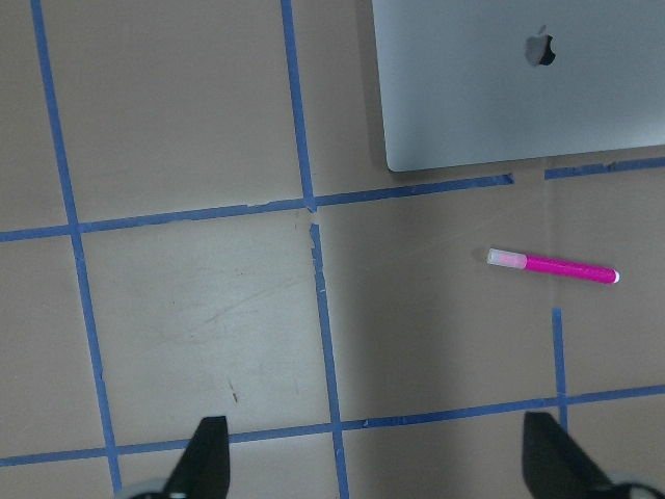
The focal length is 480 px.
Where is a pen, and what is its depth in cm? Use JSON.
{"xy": [553, 266], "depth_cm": 48.4}
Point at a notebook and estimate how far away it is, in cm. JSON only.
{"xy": [520, 73], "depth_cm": 46.4}
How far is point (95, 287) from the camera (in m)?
0.498
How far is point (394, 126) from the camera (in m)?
0.472
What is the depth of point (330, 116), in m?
0.479
